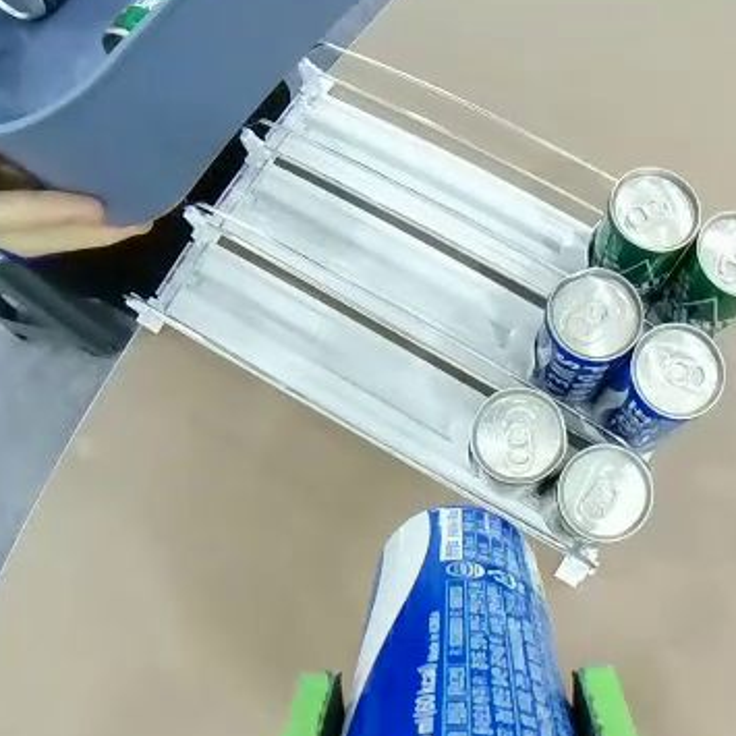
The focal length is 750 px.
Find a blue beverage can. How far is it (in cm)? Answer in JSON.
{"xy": [672, 380], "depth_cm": 37.8}
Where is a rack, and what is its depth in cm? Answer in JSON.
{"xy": [378, 262], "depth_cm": 52.9}
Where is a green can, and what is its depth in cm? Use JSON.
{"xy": [645, 231], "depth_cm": 38.6}
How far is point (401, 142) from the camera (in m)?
0.538
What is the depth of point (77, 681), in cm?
51.2
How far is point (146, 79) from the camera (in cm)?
21.1
